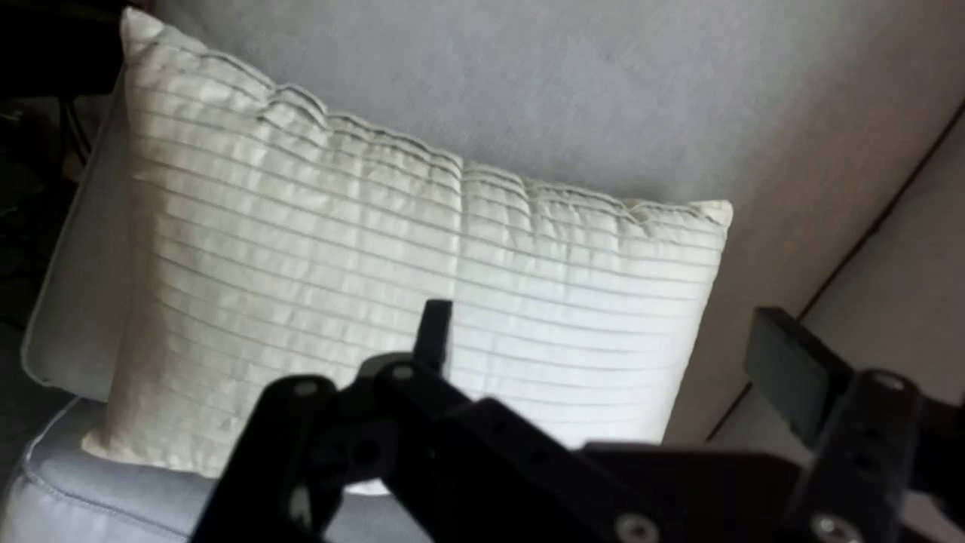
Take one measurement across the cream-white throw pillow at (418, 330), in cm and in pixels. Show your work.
True size ~ 37.2 cm
Opposite edges: (134, 238), (670, 412)
Size in pixels = sqrt((670 - 134)**2 + (412 - 238)**2) = 564 px
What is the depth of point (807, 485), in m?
0.077
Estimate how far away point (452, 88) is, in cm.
40.5
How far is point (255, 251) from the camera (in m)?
0.321
